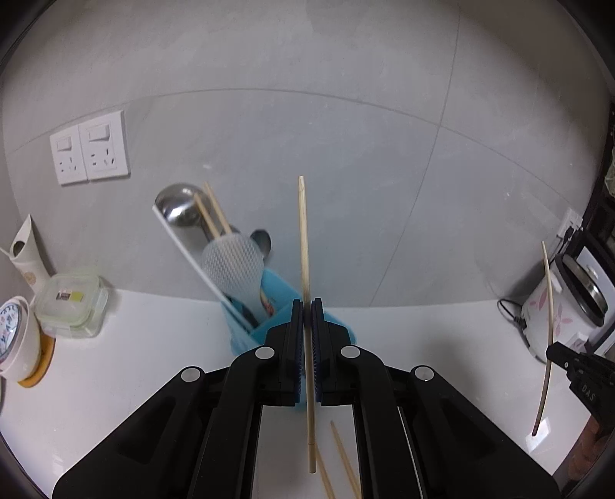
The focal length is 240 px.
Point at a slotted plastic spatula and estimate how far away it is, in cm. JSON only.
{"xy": [231, 260], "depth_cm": 24.0}
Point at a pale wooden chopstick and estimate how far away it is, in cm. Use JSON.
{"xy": [208, 189], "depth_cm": 24.3}
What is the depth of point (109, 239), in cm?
29.8
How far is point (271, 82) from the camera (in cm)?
19.6
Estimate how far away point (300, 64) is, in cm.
18.5
